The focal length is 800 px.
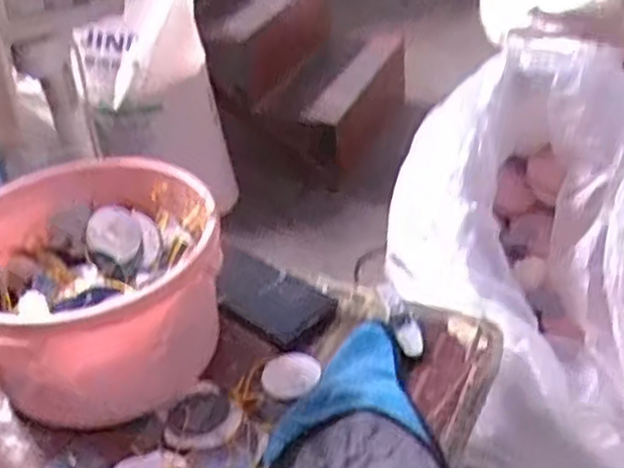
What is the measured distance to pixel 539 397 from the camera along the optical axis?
27.70 inches

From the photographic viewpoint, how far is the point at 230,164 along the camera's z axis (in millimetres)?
2097

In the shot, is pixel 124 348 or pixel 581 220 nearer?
pixel 124 348

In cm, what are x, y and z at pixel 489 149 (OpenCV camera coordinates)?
(18.3, -8.7, 82.7)

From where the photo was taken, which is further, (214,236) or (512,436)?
(512,436)

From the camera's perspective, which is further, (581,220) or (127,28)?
(127,28)

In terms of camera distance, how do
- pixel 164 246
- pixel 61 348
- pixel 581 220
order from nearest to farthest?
pixel 61 348
pixel 164 246
pixel 581 220

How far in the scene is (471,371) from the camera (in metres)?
0.660

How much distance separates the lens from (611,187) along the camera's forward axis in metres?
0.814

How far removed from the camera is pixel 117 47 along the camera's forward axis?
1802 mm

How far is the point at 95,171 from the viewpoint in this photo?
72.3 cm

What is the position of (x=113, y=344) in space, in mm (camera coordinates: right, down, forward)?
(-149, 83, 594)

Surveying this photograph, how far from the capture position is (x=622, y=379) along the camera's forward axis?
738mm

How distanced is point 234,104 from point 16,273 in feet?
4.392

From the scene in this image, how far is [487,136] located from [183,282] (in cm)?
37.8

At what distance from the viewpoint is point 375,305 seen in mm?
728

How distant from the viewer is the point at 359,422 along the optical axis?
0.608m

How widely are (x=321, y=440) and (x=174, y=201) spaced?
0.836 ft

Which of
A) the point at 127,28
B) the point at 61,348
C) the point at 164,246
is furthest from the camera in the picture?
the point at 127,28

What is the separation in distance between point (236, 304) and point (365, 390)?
16.0 cm

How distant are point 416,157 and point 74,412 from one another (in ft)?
1.482

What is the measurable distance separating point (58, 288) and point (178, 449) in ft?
0.532

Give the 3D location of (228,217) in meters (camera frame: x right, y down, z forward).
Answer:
(-0.231, -0.046, 2.190)
